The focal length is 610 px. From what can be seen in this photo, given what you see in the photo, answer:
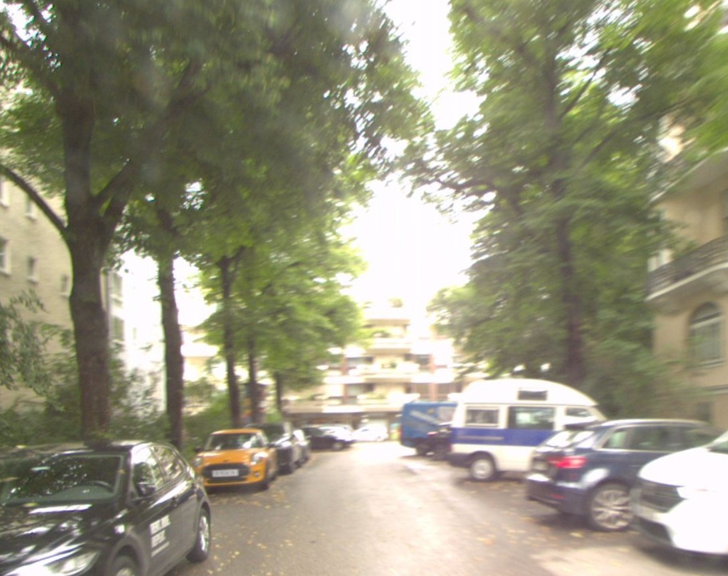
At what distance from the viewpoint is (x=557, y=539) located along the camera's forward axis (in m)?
7.18

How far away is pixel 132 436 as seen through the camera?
51.3 ft

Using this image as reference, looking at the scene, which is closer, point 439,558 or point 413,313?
point 439,558

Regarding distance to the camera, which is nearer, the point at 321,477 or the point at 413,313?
the point at 321,477

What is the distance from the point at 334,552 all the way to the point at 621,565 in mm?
3531

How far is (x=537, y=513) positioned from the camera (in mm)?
7491

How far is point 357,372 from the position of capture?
58.5 m

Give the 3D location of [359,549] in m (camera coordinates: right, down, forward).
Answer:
(-0.07, 3.25, 7.27)

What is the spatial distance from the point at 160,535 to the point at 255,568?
182 cm

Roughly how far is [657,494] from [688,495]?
0.40 metres

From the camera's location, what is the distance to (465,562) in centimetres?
636

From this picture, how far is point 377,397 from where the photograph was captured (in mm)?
55733

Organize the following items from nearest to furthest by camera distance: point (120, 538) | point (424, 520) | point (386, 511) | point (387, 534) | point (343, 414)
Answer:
point (120, 538), point (387, 534), point (424, 520), point (386, 511), point (343, 414)

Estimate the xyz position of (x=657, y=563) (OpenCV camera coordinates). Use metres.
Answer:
(2.74, 2.50, 4.93)

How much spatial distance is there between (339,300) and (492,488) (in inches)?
970

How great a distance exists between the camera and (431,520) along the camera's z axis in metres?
8.88

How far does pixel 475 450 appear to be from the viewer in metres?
13.2

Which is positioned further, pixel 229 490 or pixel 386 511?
pixel 229 490

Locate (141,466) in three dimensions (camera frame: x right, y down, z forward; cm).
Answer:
(-211, 173, 602)

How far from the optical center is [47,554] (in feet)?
13.3

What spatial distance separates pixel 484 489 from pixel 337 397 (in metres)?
45.8

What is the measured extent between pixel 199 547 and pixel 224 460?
7.21 metres

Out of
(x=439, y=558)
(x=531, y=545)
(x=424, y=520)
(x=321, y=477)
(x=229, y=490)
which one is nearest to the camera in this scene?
(x=439, y=558)
